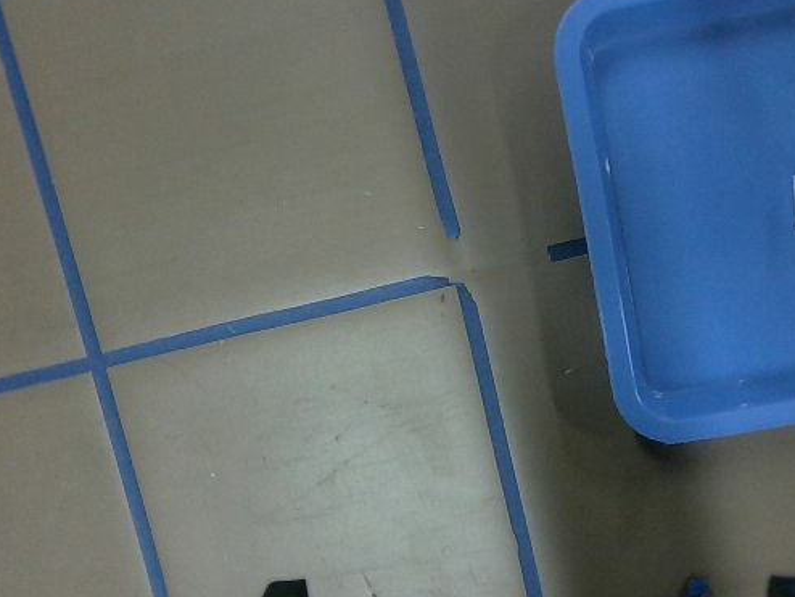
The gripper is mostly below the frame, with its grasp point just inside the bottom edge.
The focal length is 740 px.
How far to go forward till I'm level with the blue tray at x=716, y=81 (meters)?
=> 0.308 m
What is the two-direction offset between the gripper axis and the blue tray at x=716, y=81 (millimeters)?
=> right: 128 mm / up: 169 mm
